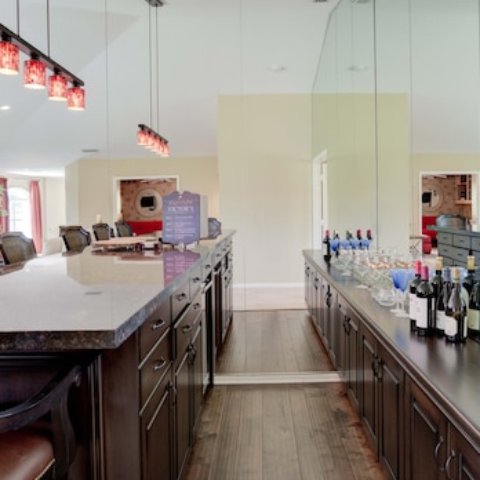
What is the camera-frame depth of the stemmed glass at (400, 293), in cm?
223.4
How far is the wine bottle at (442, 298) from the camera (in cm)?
169.5
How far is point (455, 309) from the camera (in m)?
1.63
